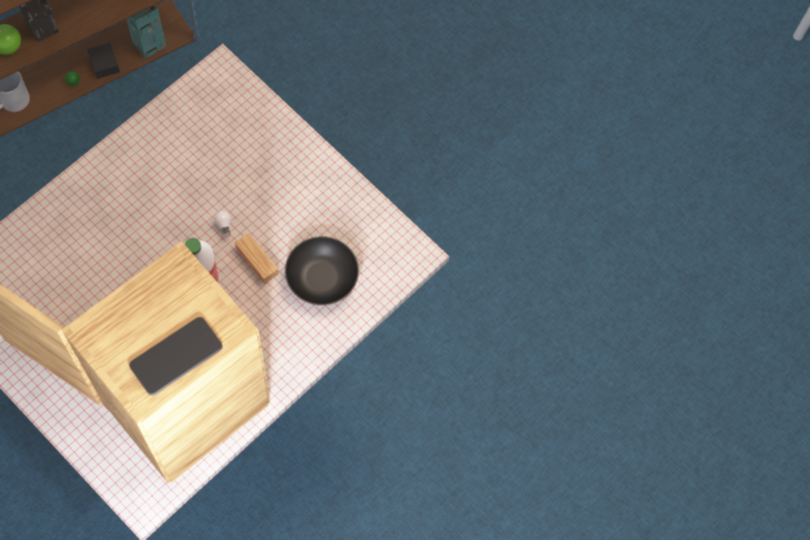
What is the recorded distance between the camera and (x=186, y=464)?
2.61m

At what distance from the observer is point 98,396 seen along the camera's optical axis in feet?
8.66

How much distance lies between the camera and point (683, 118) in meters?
3.99

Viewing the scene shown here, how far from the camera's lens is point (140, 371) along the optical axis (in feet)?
7.41

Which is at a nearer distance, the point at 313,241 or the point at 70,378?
the point at 70,378

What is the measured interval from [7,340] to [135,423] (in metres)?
0.55

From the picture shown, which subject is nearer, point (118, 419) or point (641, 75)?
point (118, 419)

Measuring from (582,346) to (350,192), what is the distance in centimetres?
109.6

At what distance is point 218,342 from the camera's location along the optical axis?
2.28 m

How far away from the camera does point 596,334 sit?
3.73 metres

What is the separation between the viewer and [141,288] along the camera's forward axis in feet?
7.61

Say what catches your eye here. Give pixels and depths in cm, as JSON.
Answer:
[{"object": "bulb", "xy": [223, 223], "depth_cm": 280.1}, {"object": "bowl", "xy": [321, 271], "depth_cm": 279.8}]

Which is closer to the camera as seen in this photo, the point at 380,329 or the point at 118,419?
the point at 118,419

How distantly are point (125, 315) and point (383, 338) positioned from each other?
1.47 metres

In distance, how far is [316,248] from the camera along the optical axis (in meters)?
2.80

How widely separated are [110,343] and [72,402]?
45.0 cm

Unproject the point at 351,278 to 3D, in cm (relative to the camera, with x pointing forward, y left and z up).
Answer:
(277.9, 10.7, -1.8)

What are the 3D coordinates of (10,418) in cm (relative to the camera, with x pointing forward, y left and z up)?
(358.0, 101.3, -38.0)
